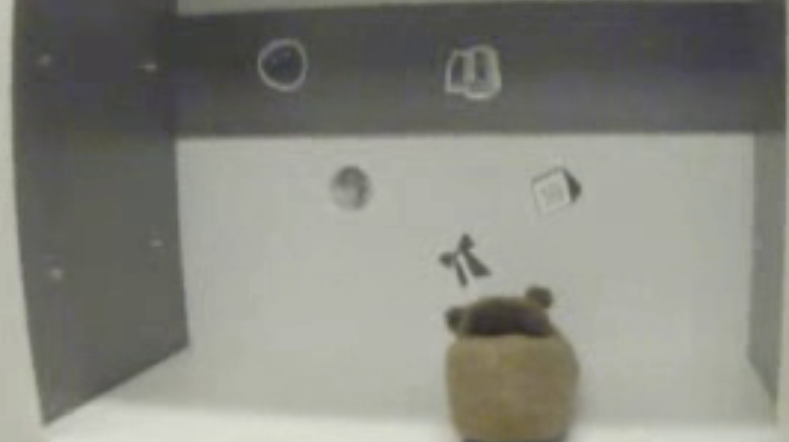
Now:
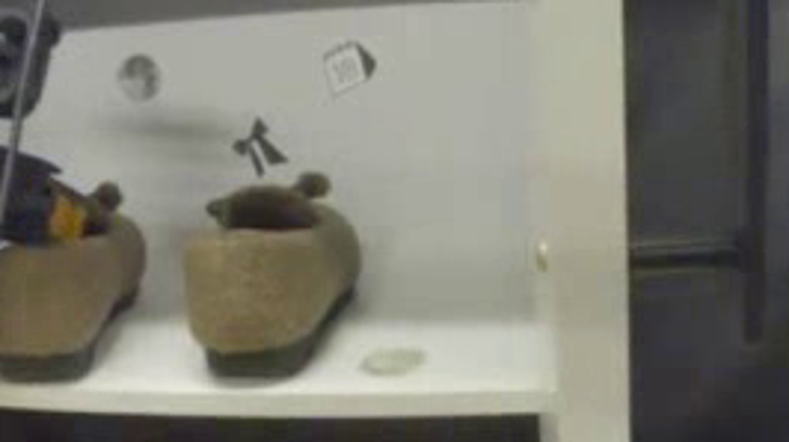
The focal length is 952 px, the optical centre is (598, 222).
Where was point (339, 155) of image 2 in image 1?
[546, 272]
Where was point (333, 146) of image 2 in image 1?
[538, 263]
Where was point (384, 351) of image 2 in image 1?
out of view
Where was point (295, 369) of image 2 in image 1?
out of view
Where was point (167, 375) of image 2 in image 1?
out of view
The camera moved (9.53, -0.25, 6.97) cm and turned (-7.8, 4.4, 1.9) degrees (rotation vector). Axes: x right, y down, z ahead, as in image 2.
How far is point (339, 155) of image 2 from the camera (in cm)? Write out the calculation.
Match in image 1: (546, 272)
Lens distortion: too large to triangulate
Estimated depth ~ 71.6 cm
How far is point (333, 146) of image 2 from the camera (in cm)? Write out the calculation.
Match in image 1: (538, 263)
Lens distortion: too large to triangulate
Estimated depth ~ 71.4 cm
